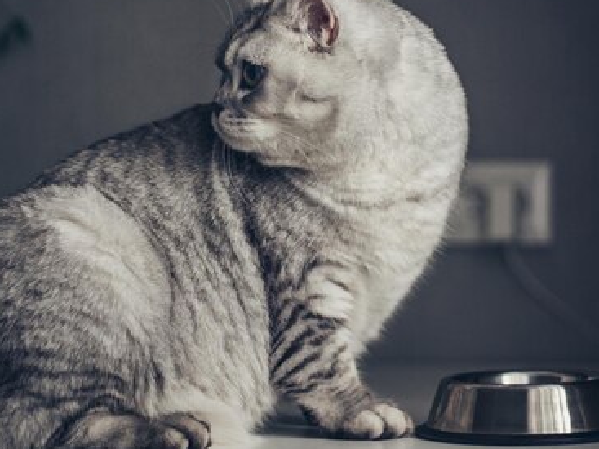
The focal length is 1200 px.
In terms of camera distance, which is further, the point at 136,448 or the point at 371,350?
the point at 371,350

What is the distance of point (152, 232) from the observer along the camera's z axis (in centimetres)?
120

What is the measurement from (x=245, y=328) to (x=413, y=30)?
1.17 feet

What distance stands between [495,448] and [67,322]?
1.28 feet

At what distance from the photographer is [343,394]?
113 cm

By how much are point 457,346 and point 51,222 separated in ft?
2.46

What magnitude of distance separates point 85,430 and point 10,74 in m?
0.89

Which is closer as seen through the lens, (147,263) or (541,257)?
(147,263)

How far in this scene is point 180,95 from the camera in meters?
1.77

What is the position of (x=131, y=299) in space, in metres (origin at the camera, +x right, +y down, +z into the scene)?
(-0.16, 0.07, 1.13)

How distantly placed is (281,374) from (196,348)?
0.10m

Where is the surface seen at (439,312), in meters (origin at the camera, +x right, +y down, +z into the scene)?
(0.20, 0.13, 1.71)

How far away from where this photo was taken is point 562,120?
165 centimetres

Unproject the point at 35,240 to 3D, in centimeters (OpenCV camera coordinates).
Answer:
(-24, 1, 112)

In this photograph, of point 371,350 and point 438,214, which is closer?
point 438,214

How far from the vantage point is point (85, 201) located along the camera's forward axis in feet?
3.90

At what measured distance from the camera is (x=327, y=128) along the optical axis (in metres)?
1.16

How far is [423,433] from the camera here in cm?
110

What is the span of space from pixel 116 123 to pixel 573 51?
670 millimetres

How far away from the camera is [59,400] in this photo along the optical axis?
1.07 metres

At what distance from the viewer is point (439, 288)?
171 centimetres
